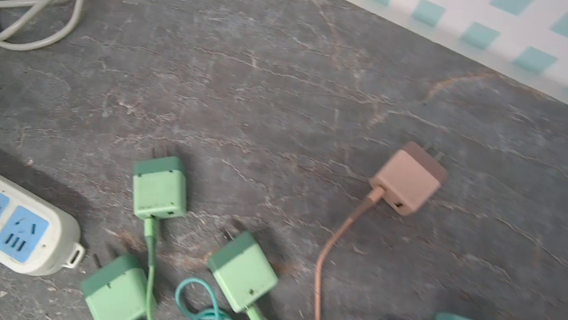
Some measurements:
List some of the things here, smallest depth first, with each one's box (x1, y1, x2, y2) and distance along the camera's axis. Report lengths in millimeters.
green charger: [208, 231, 278, 313]; 222 mm
green charger: [133, 157, 187, 220]; 244 mm

